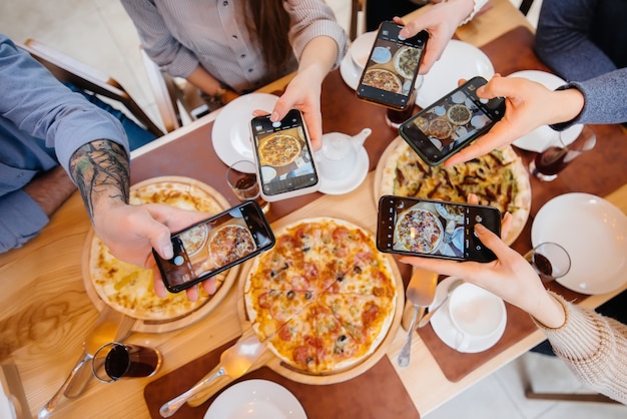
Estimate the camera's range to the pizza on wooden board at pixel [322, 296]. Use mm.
~957 mm
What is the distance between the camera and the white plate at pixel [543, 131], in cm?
~99.8 cm
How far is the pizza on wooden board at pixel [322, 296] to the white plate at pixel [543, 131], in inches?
~19.8 in
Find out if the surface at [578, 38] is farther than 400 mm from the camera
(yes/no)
yes
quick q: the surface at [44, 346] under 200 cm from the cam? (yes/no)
yes
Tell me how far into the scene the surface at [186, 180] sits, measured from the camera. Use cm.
~101.3 cm
